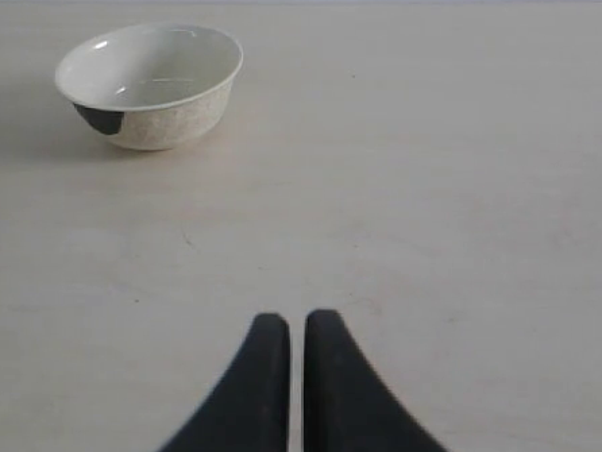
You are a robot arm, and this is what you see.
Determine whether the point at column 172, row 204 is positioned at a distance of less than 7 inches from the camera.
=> No.
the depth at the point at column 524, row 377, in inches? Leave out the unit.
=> 12.2
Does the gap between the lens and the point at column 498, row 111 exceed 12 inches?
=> Yes.
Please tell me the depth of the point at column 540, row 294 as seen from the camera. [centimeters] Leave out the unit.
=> 34.8
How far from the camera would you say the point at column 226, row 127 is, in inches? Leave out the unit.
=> 19.0
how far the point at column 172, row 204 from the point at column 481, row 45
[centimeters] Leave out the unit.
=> 31.0
